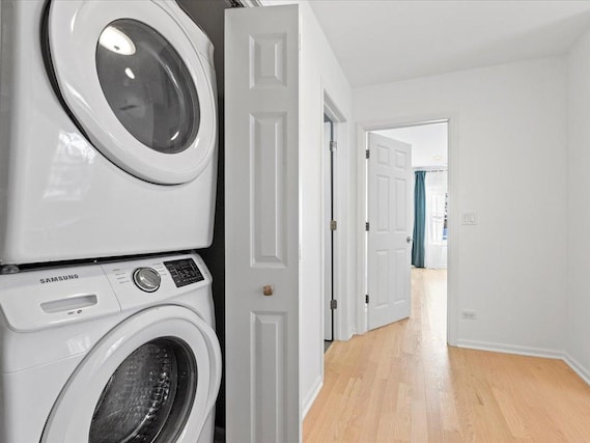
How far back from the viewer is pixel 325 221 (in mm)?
2974

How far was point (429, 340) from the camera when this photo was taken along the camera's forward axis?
2.95 metres

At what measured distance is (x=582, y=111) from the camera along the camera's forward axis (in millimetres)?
2284

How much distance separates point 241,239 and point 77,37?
70 cm

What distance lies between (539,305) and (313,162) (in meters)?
2.23

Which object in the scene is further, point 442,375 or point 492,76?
point 492,76

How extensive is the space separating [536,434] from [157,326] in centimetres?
195

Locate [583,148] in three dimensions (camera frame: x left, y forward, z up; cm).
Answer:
(-207, 226, 52)

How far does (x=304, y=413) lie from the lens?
185 cm

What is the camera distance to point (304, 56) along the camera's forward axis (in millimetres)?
1925

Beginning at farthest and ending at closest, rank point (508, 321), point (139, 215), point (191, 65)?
1. point (508, 321)
2. point (191, 65)
3. point (139, 215)

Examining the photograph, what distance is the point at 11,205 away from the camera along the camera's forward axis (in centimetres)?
61

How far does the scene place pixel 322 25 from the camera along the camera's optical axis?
2.26m

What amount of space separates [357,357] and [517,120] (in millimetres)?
2378

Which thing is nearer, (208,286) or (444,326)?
(208,286)

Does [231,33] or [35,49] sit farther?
[231,33]

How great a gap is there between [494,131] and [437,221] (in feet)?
17.9

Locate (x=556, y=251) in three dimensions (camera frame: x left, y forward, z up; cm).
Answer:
(-212, 257, -24)

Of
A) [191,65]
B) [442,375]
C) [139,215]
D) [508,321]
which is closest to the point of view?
[139,215]

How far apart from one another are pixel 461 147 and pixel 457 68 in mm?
693

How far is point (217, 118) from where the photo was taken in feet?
3.90

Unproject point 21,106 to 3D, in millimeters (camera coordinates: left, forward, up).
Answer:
(493, 608, 208)

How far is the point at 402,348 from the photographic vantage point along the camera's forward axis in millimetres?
2779
